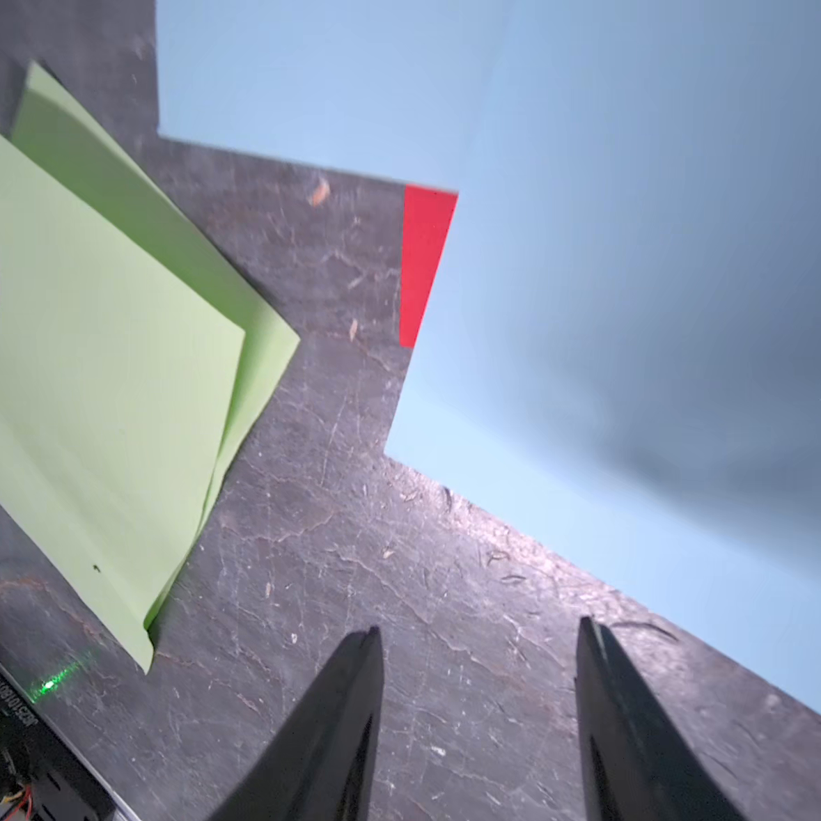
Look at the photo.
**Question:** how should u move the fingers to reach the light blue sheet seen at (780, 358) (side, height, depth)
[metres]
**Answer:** right by 0.069 m; up by 0.050 m; forward by 0.036 m

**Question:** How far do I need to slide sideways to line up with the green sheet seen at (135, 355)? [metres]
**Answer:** left by 0.138 m

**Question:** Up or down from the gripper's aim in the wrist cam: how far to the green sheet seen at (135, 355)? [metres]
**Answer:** up by 0.019 m

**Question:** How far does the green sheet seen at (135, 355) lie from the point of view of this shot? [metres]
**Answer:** 0.191 m

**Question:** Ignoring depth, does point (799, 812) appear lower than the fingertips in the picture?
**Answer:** yes

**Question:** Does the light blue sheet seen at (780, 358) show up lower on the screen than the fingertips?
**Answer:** no

